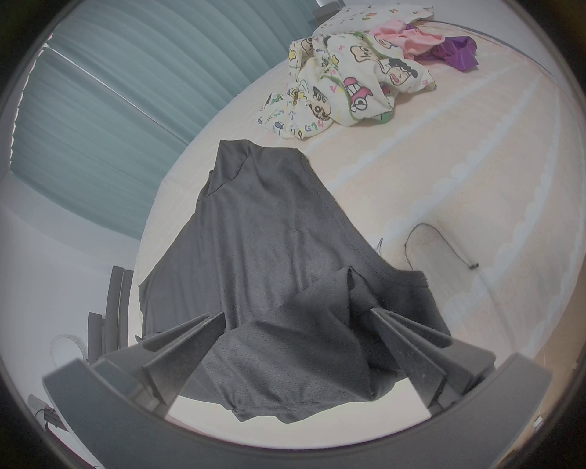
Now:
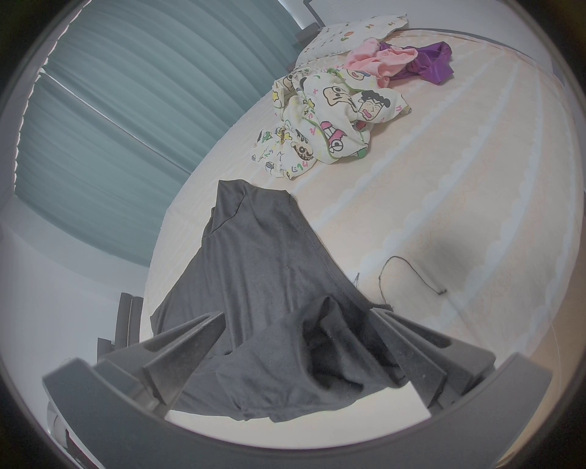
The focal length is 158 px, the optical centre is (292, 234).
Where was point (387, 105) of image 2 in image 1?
[415, 76]
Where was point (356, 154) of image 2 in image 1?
[379, 117]
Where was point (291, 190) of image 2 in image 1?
[302, 150]
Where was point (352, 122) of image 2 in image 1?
[379, 82]
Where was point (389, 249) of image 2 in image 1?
[416, 216]
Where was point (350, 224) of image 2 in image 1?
[372, 186]
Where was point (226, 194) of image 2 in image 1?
[227, 154]
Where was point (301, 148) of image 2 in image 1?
[317, 108]
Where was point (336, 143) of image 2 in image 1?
[360, 101]
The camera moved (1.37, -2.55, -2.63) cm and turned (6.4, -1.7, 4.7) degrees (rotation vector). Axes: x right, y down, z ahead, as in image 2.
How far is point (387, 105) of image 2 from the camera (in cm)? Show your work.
Match in image 1: (415, 76)
Lens distortion: too large to triangulate
Depth by eye ~ 15.6 cm
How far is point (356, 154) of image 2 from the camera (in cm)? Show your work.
Match in image 1: (379, 117)
Lens distortion: too large to triangulate
Depth by eye ~ 18.5 cm
